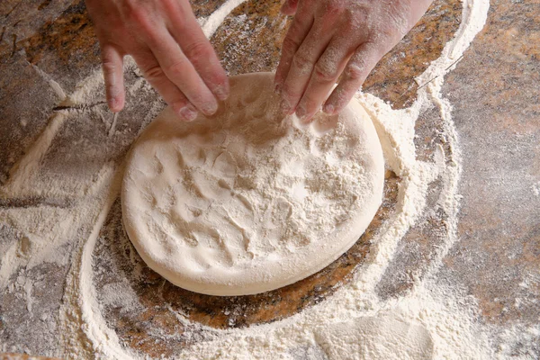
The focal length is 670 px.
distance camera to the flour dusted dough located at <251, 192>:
605 mm
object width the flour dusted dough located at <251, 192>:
240 mm
